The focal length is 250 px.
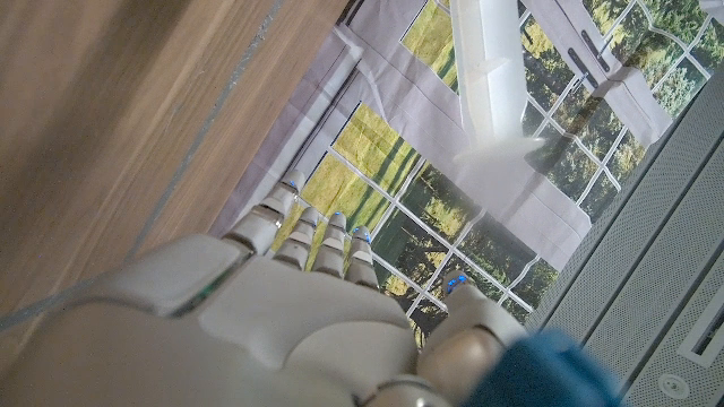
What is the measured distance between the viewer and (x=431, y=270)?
2.160 feet

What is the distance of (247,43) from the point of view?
11.58 inches

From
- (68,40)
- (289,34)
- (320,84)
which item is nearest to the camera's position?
(68,40)

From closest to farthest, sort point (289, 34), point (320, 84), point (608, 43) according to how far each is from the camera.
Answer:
point (289, 34), point (320, 84), point (608, 43)

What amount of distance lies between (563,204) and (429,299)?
1.365 feet

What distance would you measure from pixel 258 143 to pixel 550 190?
711 millimetres

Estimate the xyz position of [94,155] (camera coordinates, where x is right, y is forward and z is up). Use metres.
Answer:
(-0.209, 0.195, 0.041)

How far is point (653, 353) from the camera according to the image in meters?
1.027

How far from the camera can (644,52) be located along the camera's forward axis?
2.098 ft

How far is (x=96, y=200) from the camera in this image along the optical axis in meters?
0.223

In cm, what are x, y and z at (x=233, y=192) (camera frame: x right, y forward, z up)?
(-29.7, 56.6, 4.1)

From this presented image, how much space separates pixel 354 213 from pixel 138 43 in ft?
1.513

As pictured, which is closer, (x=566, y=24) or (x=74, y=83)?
(x=74, y=83)

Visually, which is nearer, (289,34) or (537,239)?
(289,34)

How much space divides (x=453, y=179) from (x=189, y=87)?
0.544 m

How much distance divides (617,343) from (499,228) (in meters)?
1.020

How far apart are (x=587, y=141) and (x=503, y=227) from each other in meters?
0.291

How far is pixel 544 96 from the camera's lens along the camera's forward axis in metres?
0.624

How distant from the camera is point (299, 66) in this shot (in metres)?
0.494

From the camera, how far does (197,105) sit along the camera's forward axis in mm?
277

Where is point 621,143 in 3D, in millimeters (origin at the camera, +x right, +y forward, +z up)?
(667, 662, 168)

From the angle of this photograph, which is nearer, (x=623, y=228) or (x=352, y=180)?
(x=352, y=180)

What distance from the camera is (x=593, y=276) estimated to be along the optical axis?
1306 mm
